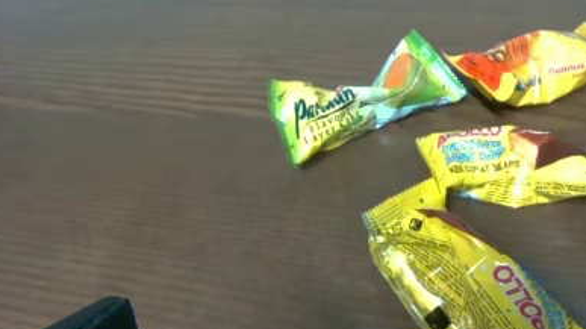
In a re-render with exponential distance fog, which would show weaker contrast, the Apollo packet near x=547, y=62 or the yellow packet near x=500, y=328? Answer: the Apollo packet
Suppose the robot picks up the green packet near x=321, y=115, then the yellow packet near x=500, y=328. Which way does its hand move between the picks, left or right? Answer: right
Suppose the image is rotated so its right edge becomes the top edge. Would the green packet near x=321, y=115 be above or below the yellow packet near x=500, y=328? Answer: below
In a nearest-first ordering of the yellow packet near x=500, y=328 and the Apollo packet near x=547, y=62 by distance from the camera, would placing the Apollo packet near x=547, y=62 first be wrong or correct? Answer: wrong
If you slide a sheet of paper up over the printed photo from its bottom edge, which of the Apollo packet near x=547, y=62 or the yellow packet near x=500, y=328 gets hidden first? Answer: the yellow packet
